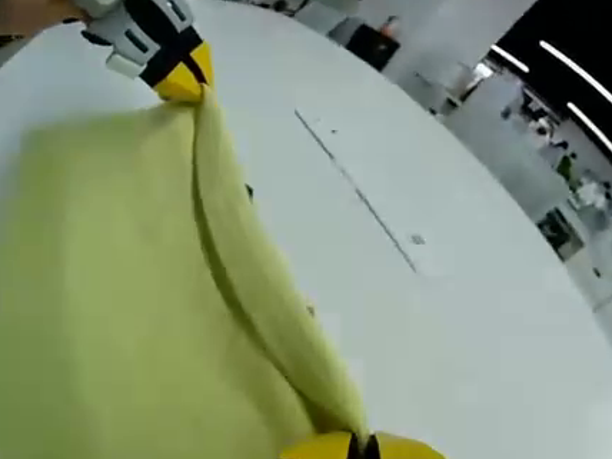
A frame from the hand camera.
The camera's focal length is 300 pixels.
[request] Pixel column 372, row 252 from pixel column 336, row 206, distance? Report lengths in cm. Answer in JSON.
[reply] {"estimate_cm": 5.7}
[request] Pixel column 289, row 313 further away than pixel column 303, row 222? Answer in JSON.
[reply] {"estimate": false}
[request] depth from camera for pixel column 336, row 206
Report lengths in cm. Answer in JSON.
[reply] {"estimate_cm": 28.6}
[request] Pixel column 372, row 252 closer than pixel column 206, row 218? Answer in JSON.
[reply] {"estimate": false}
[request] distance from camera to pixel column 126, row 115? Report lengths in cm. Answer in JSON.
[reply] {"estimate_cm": 26.4}
